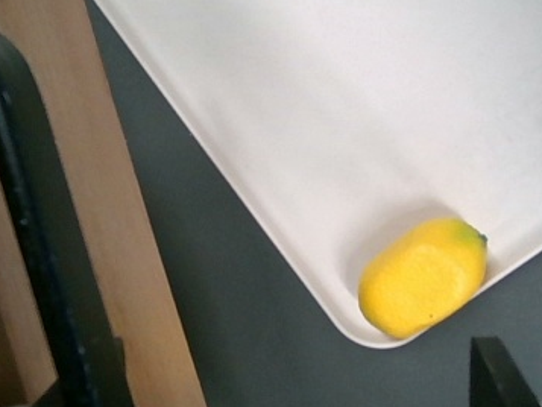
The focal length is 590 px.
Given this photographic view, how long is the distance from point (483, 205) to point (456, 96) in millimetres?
69

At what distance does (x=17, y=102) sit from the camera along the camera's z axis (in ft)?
0.366

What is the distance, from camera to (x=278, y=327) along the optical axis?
1.322 ft

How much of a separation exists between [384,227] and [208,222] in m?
0.119

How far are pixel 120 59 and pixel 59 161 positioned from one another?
30.2cm

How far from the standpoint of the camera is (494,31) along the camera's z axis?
1.090 ft

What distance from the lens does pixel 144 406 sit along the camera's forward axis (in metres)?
0.190

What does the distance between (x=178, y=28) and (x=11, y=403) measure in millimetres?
288

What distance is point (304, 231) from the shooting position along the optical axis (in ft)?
1.257

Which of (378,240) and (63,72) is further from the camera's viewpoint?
(378,240)

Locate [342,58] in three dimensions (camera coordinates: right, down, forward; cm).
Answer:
(4.5, -9.1, 35.9)

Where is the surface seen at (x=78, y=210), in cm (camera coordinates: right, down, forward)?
(-5.9, 0.2, 18.9)

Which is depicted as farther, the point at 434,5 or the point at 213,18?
the point at 213,18

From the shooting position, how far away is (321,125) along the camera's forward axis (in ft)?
1.211

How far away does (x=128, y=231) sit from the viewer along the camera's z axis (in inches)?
8.31

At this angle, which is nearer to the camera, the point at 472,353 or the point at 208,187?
the point at 472,353

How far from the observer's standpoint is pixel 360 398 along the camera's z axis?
1.298 feet

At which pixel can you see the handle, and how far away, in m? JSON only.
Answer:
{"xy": [34, 192], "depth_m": 0.110}
